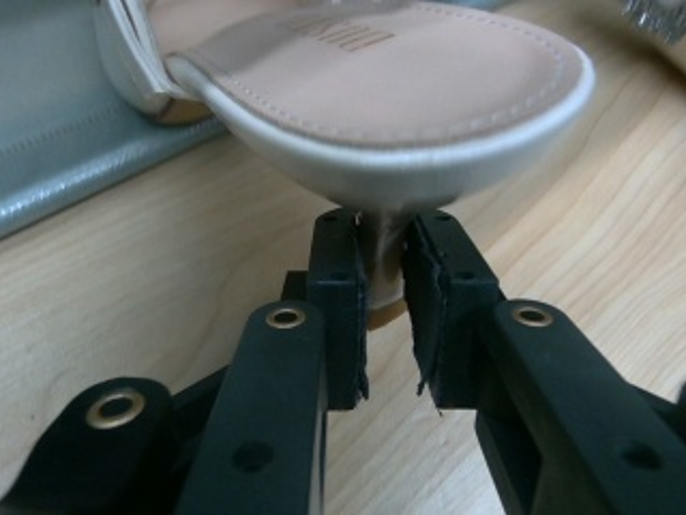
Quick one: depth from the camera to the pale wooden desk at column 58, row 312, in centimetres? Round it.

13 cm

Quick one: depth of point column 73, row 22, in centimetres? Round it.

18 cm

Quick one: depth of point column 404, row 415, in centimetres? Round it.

13 cm

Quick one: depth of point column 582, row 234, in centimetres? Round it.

17 cm

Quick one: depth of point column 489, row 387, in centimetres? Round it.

8 cm

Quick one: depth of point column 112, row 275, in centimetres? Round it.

14 cm

